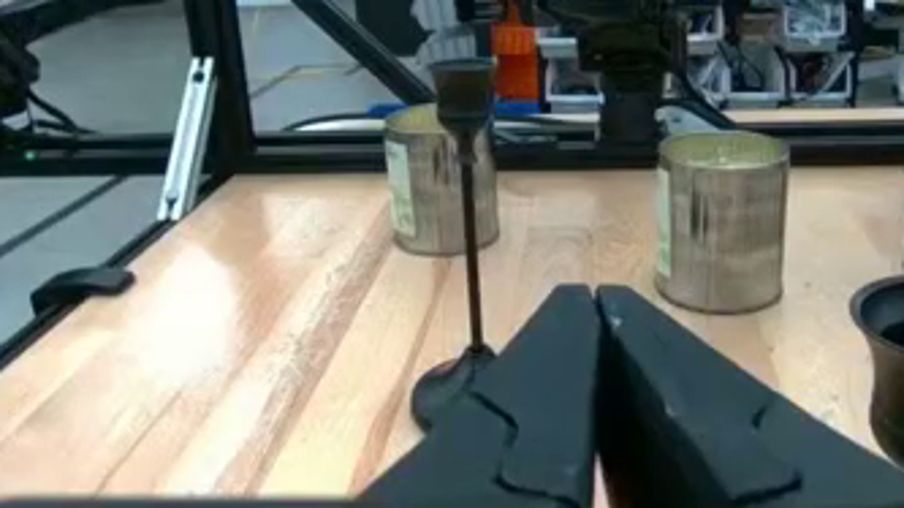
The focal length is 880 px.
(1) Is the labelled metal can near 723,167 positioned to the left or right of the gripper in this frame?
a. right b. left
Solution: a
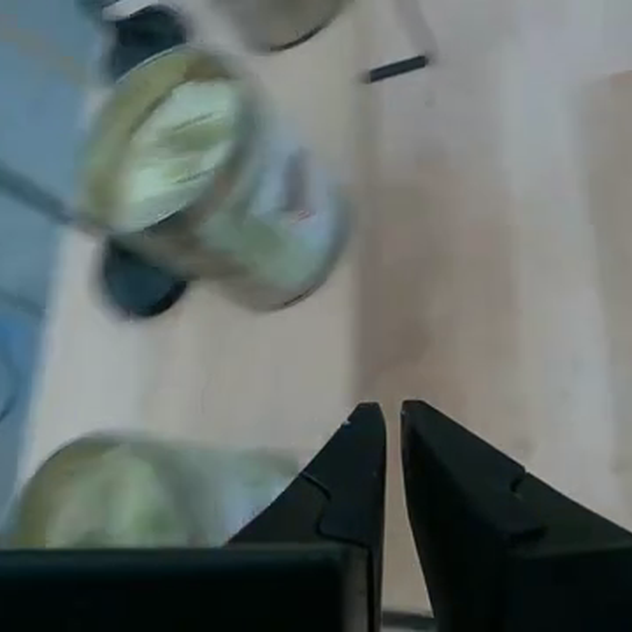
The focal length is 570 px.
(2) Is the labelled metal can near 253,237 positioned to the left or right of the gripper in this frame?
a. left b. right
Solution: a
